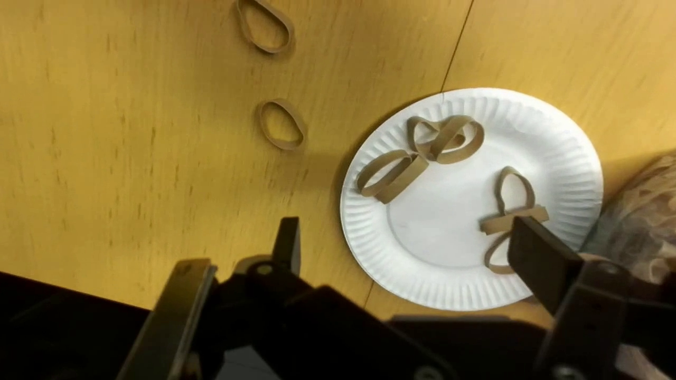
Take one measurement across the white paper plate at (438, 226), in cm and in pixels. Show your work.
Real size ≈ 23.3 cm
Edge pixels: (378, 284), (559, 110)
Size in the image = √((559 - 378)² + (284 - 110)²) = 251 px
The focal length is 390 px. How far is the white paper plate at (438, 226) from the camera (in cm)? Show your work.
Distance from the camera = focal length × real size / size in the image = 390 × 23.3 / 251 = 36.2 cm
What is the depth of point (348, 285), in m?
0.433
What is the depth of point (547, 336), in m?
0.079
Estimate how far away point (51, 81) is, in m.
0.362
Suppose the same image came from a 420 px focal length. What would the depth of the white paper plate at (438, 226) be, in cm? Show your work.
Distance from the camera = focal length × real size / size in the image = 420 × 23.3 / 251 = 39.0 cm
